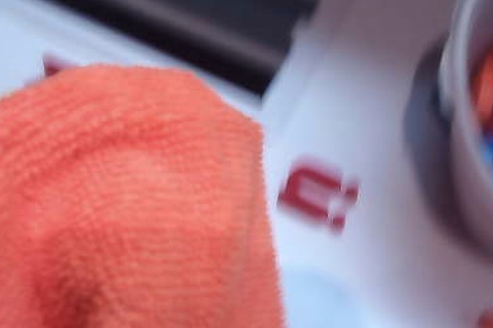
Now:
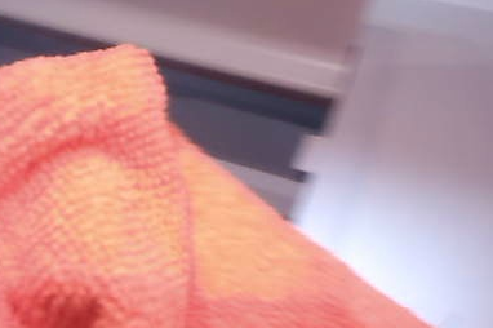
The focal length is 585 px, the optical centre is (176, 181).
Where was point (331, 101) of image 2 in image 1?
[313, 0]
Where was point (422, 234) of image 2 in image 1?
[346, 83]
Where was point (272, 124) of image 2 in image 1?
[273, 11]
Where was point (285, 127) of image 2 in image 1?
[281, 13]
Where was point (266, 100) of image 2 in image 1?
out of view
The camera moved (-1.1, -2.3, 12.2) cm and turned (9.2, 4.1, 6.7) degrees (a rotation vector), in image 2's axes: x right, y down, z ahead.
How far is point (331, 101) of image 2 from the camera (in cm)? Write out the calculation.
Match in image 1: (313, 0)
Lens distortion: small
With the camera's turn undone = (313, 0) rotated by (-9.2, -4.1, -6.7) degrees = (250, 89)
Parallax in x = 250 − 331 = -81 px
Pixels from centre = 250 − 176 = 74 px
Depth = (focal length × move right − pixels from centre × move ahead) / parallax = (585 × (-1.1) − 74 × 12.2) / (-81) = (-643.5 − 902.8) / (-81) = -1546.3 / (-81) = 19.1 cm
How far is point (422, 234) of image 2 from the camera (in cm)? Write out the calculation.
Match in image 1: (346, 83)
Lens distortion: small
With the camera's turn undone = (346, 83) rotated by (-9.2, -4.1, -6.7) degrees = (292, 162)
Parallax in x = 292 − 422 = -130 px
Pixels from centre = 292 − 176 = 116 px
Depth = (focal length × move right − pixels from centre × move ahead) / parallax = (585 × (-1.1) − 116 × 12.2) / (-130) = (-643.5 − 1415.2) / (-130) = -2058.7 / (-130) = 15.8 cm
